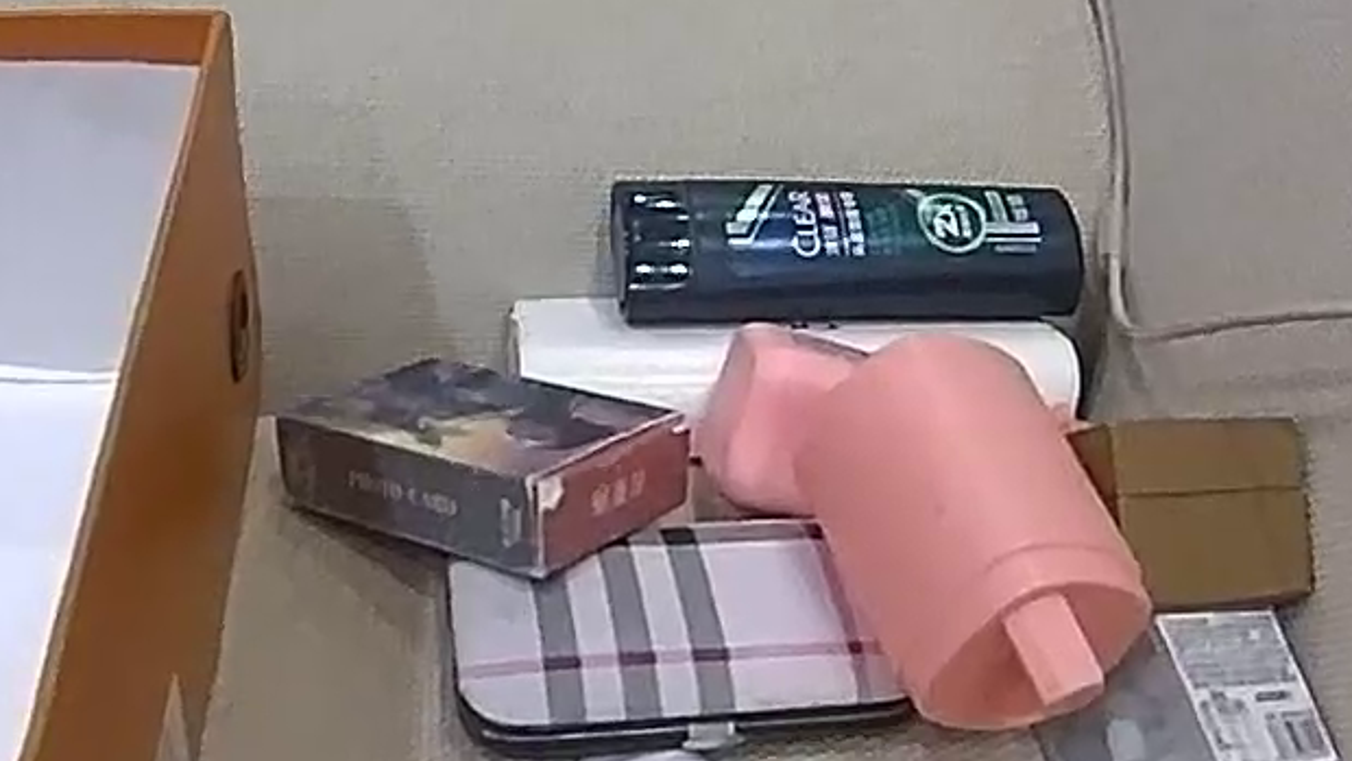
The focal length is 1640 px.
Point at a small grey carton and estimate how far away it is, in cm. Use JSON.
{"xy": [1206, 725], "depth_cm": 33.2}
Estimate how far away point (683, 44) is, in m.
0.499
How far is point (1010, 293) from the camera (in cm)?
47.1
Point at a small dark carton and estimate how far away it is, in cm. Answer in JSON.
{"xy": [476, 465], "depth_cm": 36.5}
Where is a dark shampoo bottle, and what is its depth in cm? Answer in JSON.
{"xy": [847, 254], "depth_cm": 46.5}
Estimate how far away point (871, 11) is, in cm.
51.2
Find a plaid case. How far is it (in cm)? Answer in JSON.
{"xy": [670, 637], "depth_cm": 35.8}
